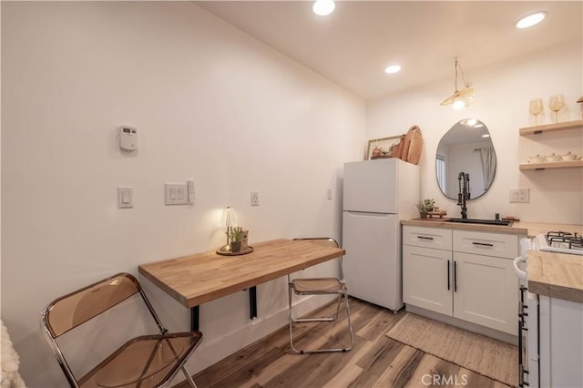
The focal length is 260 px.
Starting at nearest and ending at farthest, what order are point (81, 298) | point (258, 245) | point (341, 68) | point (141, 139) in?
point (81, 298)
point (141, 139)
point (258, 245)
point (341, 68)

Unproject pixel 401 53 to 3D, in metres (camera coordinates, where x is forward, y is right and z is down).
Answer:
(2.21, 0.94, -1.20)

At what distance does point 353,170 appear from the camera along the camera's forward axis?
266cm

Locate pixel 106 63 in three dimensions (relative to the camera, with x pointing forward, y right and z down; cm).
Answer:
(134, -96, -68)

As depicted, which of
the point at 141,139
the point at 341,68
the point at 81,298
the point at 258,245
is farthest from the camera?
the point at 341,68

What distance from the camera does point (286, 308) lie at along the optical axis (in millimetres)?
2240

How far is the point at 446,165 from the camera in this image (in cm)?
268

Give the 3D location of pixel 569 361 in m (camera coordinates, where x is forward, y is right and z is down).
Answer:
(0.68, 0.73, 0.44)

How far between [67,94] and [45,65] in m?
0.14

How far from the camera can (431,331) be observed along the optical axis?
2123 mm

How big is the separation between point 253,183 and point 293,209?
504 millimetres

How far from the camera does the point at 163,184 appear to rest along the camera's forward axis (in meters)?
1.54

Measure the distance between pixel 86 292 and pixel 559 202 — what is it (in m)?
3.26

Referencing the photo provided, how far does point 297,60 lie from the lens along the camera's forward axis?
235 centimetres

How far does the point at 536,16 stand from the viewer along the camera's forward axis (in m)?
1.74

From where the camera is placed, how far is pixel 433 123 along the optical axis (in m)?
2.76

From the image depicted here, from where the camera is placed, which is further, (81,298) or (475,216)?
(475,216)

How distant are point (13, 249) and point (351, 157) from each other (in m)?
2.77

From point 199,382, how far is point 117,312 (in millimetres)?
666

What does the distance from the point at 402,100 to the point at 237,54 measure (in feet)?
6.46

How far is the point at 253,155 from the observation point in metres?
2.00

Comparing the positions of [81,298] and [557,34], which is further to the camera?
[557,34]

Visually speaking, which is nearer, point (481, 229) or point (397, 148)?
point (481, 229)
